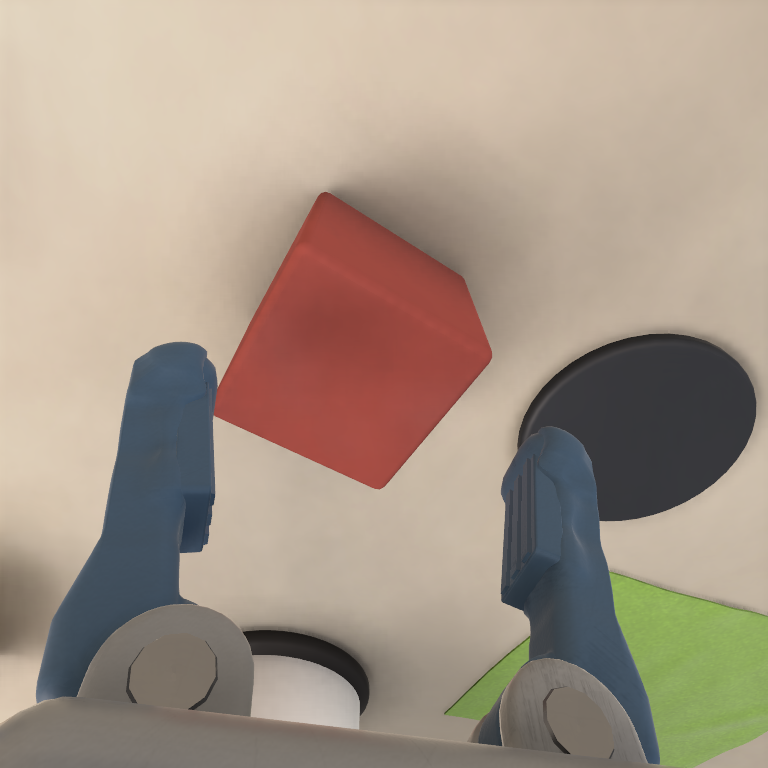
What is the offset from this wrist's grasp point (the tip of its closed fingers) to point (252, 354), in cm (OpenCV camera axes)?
(-3.2, -1.7, 1.5)

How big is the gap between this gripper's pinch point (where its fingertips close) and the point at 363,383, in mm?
22

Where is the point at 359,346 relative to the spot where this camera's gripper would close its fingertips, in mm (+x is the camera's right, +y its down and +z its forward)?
(-3, -19, 14)

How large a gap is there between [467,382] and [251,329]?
0.197 feet

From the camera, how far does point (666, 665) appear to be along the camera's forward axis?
326 millimetres

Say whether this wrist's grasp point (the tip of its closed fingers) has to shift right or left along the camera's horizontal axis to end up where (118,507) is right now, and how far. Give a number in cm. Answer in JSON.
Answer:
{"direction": "left", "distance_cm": 3.6}

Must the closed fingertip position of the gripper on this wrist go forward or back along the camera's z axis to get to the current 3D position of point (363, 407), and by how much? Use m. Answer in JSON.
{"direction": "forward", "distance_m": 0.024}

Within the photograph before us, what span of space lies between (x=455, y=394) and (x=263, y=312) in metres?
0.057

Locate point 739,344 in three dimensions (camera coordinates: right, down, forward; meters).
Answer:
(0.141, -0.016, 0.205)

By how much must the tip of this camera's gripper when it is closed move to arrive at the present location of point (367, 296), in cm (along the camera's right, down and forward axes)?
(-0.1, -3.1, 0.6)

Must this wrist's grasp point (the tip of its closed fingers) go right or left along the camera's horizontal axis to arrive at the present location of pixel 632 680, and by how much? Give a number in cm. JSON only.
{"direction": "right", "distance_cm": 4.0}

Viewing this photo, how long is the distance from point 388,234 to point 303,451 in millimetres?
77

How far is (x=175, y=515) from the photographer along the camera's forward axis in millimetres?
78

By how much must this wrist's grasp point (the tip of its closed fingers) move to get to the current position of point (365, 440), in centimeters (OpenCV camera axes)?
(-0.2, 0.7, 3.1)

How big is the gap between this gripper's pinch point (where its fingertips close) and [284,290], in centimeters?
3.9

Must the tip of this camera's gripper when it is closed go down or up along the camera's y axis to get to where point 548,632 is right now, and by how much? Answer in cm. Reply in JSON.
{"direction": "down", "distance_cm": 3.1}

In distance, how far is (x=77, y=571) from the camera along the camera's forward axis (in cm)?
27.6

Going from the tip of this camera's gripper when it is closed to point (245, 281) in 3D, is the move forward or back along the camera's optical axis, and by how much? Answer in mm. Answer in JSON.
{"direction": "forward", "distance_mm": 67}

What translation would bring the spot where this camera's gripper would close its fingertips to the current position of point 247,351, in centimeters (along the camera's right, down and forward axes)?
(-3.3, -1.8, 1.5)

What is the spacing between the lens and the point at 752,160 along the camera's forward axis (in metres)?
0.169
